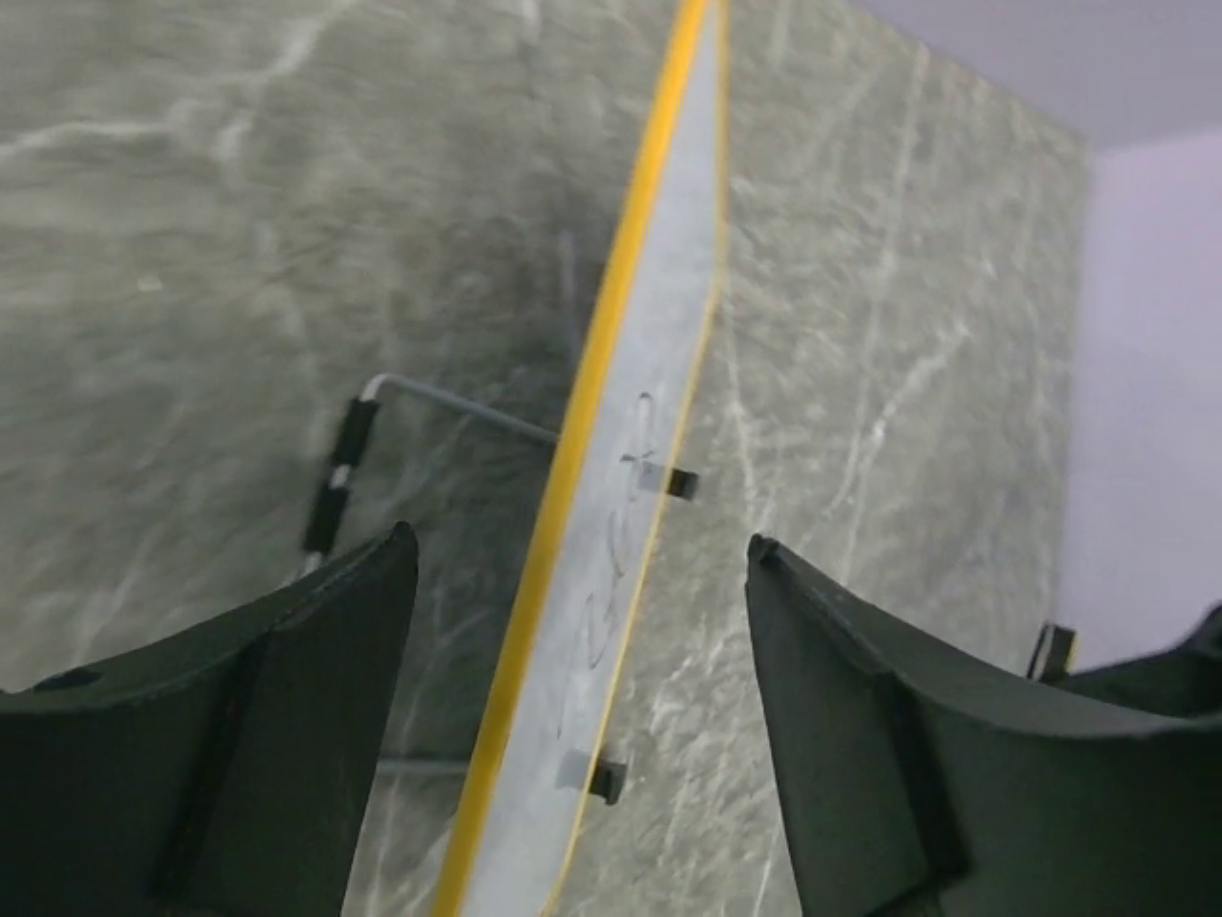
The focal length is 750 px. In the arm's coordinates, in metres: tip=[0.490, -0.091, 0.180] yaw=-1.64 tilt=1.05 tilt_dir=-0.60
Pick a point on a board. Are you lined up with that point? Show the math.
Board: at (527, 707)
Going straight down, the gripper lands at: (553, 547)
Offset right in the image ~ 0.001 m
Offset up in the image ~ -0.037 m
Image right, in the arm's axes = (cos(yaw), sin(yaw)) = (cos(-1.64), sin(-1.64)) = (-0.069, -0.998)
Image up, in the arm's axes = (-sin(yaw), cos(yaw)) = (0.998, -0.069)
Move = offset right * image right + offset up * image up = 0.001 * (-0.069, -0.998) + (-0.037) * (0.998, -0.069) = (-0.037, 0.002) m
Target = tip + move = (0.490, -0.091) + (-0.037, 0.002) = (0.453, -0.089) m
Distance to move = sqrt((-0.037)**2 + 0.002**2) = 0.037 m
Lined up (within 0.02 m)? 0.037 >= 0.02, so no
